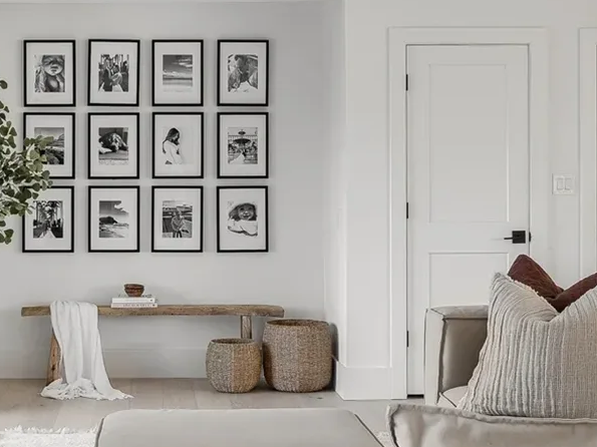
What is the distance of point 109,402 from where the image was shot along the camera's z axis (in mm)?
5686

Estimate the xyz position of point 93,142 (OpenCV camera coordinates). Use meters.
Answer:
(-1.25, -0.50, 6.26)

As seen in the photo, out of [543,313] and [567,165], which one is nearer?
[543,313]

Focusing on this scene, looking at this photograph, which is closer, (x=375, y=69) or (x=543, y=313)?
(x=543, y=313)

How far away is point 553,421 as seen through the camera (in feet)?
5.40

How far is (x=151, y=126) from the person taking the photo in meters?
6.34

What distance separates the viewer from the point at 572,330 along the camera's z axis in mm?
3228

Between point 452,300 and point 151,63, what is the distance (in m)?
2.26

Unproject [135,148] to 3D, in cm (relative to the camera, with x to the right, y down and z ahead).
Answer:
(-100, -46, 633)

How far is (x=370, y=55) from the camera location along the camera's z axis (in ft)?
19.3

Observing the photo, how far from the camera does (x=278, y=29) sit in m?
6.44

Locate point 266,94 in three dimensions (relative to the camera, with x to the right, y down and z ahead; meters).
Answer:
(-0.20, -0.80, 6.43)

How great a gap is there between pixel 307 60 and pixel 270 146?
0.58 meters

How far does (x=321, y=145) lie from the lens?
21.3 ft

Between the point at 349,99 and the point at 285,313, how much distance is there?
1445 mm

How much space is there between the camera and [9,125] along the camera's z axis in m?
5.27

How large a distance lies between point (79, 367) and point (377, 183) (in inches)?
79.2

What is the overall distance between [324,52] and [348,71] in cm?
57

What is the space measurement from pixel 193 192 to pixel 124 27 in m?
1.11

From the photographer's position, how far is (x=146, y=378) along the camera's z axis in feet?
21.0
